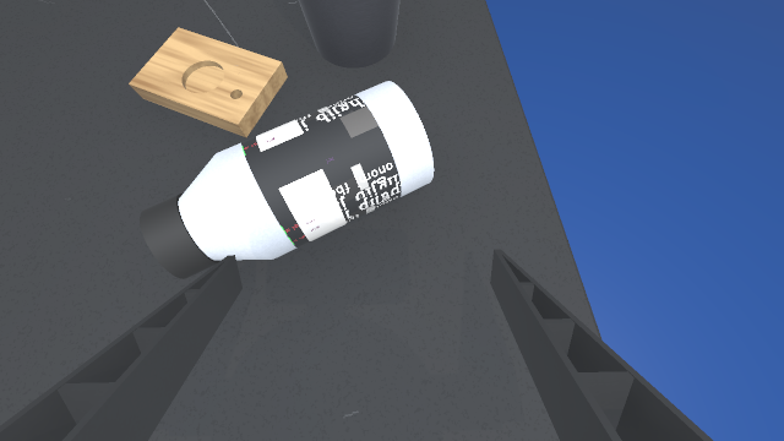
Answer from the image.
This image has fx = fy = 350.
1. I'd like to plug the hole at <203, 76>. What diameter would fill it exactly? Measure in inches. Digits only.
0.8
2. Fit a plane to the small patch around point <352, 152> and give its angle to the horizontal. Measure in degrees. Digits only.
26
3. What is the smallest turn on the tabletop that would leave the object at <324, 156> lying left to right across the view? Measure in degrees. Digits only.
28
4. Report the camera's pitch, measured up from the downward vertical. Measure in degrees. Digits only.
21
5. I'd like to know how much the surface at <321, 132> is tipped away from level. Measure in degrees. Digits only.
3
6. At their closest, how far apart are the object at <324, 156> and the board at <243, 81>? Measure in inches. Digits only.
1.2
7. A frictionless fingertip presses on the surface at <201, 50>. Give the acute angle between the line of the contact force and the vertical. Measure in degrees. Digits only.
0
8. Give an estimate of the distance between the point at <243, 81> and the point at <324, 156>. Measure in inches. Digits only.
3.5
